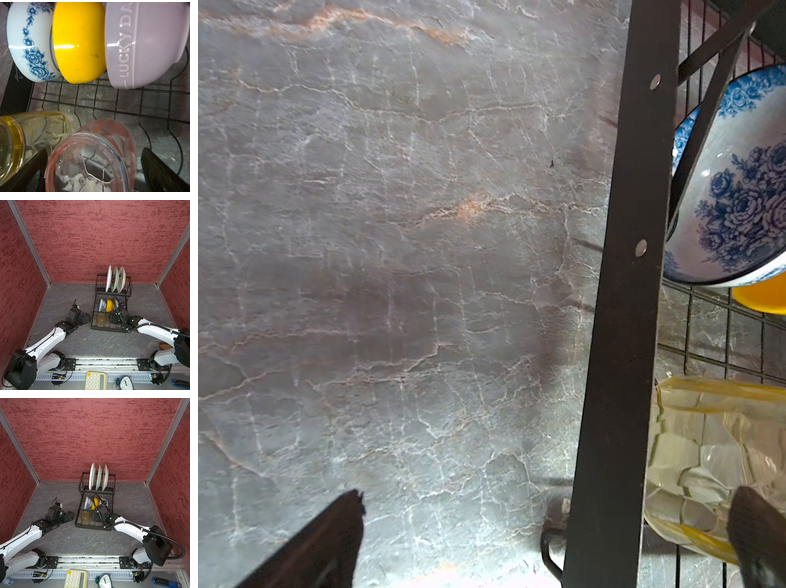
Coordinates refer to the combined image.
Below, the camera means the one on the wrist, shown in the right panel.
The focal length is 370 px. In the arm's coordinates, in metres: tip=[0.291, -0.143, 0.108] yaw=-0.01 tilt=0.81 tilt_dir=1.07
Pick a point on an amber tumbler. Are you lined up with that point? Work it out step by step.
Amber tumbler: at (765, 462)
Where the gripper would land if lowered straight down: (451, 456)
Gap right in the image ~ 0.097 m
Gap up in the image ~ 0.003 m
Image right, in the arm's axes = (cos(yaw), sin(yaw)) = (cos(-0.01), sin(-0.01)) = (1.000, -0.010)
Image up, in the arm's axes = (-sin(yaw), cos(yaw)) = (0.010, 1.000)
Move = gap right * image right + gap up * image up = 0.097 * (1.000, -0.010) + 0.003 * (0.010, 1.000) = (0.097, 0.002) m
Goal = tip + move = (0.291, -0.143) + (0.097, 0.002) = (0.388, -0.141) m
Length of the move = sqrt(0.097**2 + 0.002**2) = 0.097 m
Lined up (within 0.02 m)? 0.097 >= 0.02, so no
